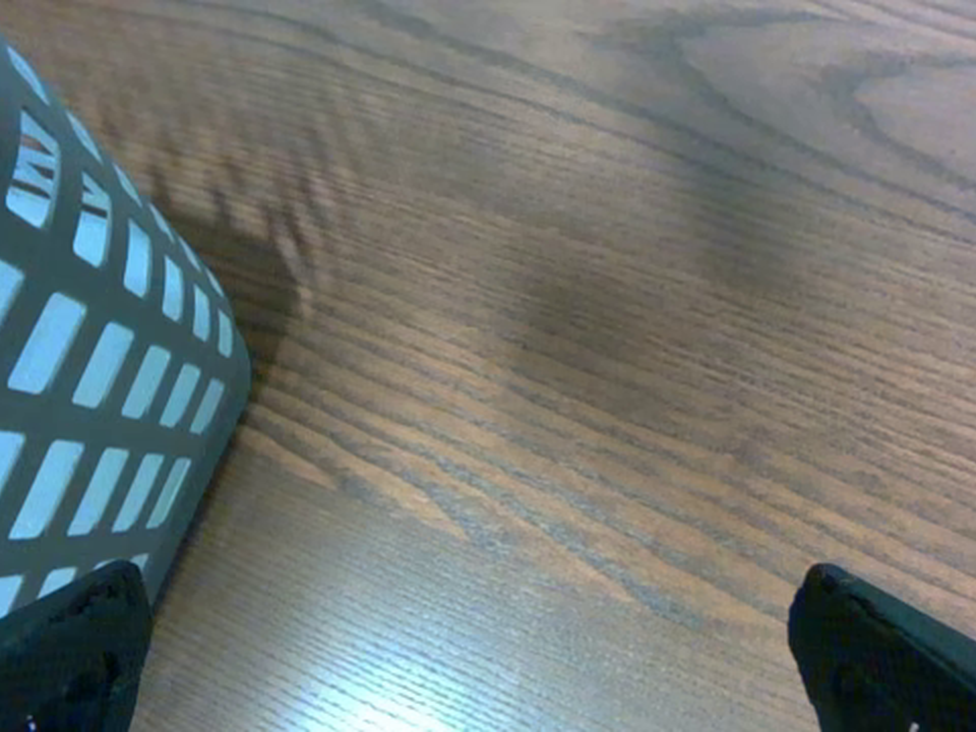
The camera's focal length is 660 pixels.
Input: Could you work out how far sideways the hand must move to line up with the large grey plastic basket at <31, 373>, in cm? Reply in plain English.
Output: The TCP must translate sideways to align with the large grey plastic basket at <31, 373>, by 10.0 centimeters left.
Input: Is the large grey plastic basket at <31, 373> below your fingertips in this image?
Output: No.
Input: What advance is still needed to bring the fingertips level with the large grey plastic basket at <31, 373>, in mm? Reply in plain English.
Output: Only counting the approach direction, the large grey plastic basket at <31, 373> is forward of the fingertip plane by 65 millimeters.
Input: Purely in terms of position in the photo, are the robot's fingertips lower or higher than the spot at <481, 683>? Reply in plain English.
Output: The robot's fingertips are higher in the photo.
